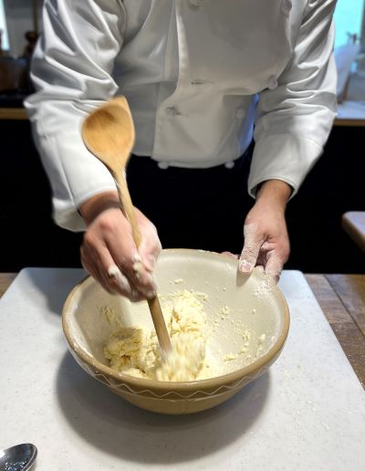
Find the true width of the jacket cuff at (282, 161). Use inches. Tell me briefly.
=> Close to 5.0 inches.
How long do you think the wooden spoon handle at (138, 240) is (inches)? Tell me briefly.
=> Estimated 9.0 inches.
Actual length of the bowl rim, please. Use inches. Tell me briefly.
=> Somewhere around 9.4 inches.
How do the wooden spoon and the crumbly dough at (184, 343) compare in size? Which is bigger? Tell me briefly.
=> That's the wooden spoon.
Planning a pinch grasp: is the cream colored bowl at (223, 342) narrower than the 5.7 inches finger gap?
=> No.
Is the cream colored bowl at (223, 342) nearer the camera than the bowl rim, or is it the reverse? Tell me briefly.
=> It looks like the bowl rim is nearer.
